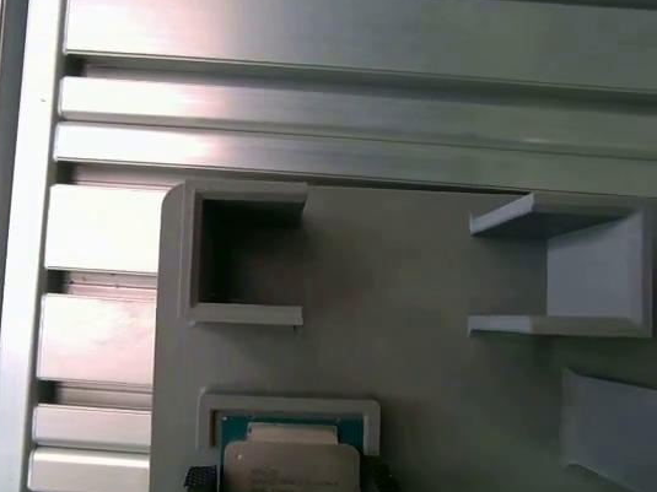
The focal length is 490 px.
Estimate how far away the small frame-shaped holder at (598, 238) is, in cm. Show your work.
Physical size ≈ 3.7 cm
Edge pixels: (559, 334), (563, 197)
Size in pixels = √((563 − 559)² + (334 − 197)²) = 137 px
Distance from the camera = focal length × physical size ÷ size in pixels = 490 × 3.7 ÷ 137 = 13.2 cm
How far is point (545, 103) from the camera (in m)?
0.178
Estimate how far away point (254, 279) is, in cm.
16.7
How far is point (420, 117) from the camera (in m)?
0.177
